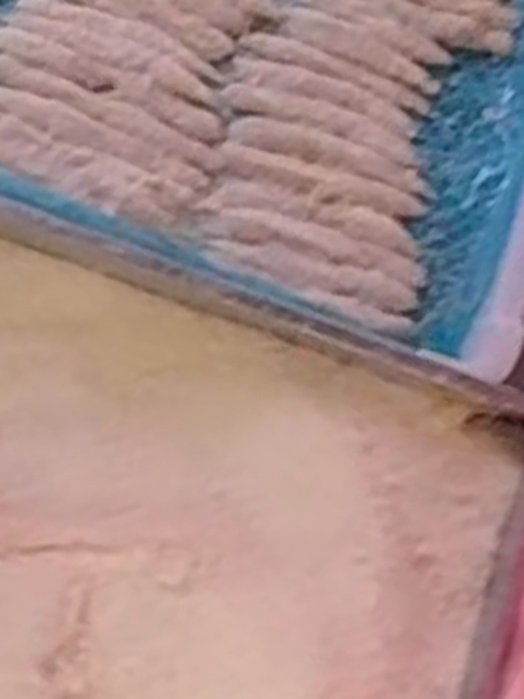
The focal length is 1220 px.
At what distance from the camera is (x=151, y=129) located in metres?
0.692

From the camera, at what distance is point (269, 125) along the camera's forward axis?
27.52 inches

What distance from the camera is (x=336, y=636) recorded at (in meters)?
0.610

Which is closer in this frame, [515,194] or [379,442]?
[379,442]

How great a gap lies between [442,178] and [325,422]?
17.1cm

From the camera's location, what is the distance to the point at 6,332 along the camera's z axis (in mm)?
673

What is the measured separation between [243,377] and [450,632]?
15.8cm

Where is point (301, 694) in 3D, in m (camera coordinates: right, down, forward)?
(0.017, 0.159, 0.607)

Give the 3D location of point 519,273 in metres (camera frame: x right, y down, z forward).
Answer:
(0.139, -0.043, 0.673)

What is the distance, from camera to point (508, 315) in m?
0.656

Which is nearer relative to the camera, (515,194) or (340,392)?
(340,392)

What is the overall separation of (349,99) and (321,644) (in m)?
0.300

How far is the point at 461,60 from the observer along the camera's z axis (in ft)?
2.369

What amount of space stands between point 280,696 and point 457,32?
385mm

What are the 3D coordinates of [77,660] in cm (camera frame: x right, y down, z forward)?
(-9.2, 15.2, 62.7)

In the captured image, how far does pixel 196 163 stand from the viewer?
69.2cm

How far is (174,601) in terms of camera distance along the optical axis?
62.8cm

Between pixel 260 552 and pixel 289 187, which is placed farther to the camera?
pixel 289 187

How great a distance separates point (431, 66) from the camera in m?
0.718

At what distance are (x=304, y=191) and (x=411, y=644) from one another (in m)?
0.245

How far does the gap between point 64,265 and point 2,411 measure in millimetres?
85
